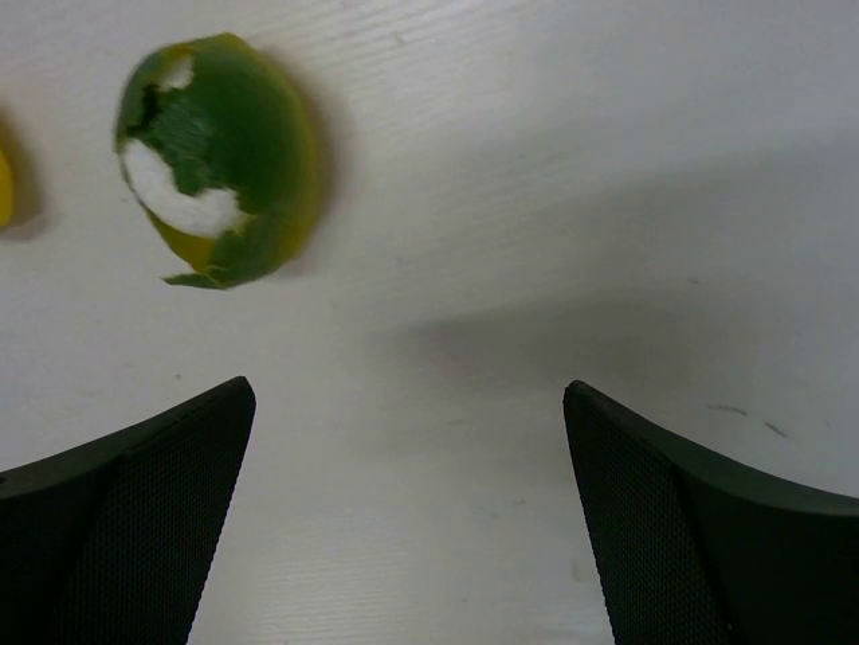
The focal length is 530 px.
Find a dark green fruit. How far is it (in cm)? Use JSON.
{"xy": [222, 161], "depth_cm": 15.8}
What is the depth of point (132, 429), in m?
0.100
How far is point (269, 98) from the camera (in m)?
0.167
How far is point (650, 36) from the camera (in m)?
0.166
